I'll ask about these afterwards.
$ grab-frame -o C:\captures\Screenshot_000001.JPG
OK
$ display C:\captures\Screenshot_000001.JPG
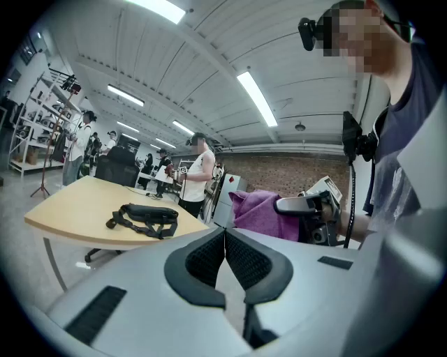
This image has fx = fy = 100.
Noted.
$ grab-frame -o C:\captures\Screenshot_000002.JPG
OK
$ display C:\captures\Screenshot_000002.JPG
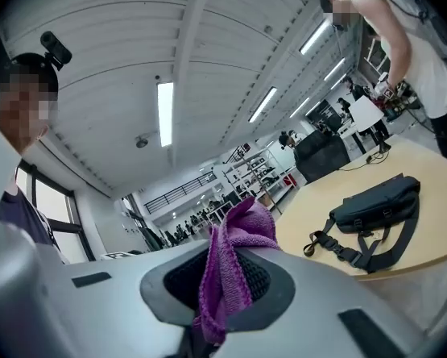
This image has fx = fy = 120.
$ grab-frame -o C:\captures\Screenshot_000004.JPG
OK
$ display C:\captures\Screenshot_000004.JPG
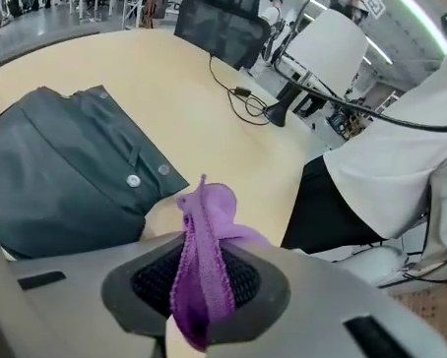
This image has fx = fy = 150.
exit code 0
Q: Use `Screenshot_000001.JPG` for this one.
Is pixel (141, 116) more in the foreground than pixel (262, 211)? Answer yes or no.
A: No.
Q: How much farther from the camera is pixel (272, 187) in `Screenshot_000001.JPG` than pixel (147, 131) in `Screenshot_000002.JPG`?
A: 0.8 m.
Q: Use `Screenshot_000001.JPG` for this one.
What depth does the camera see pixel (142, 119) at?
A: 3.7 m.
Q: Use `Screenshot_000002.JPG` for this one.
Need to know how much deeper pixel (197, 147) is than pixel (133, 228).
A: 1.7 m.
